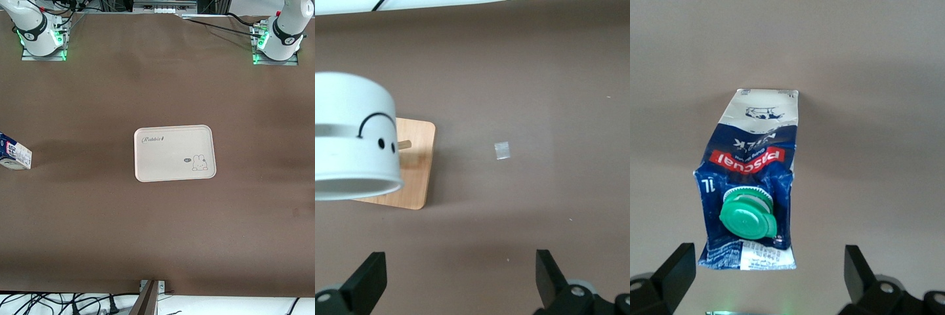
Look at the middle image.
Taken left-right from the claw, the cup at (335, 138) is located 0.084 m left.
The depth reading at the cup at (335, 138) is 0.167 m.
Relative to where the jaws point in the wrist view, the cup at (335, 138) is 0.076 m up.
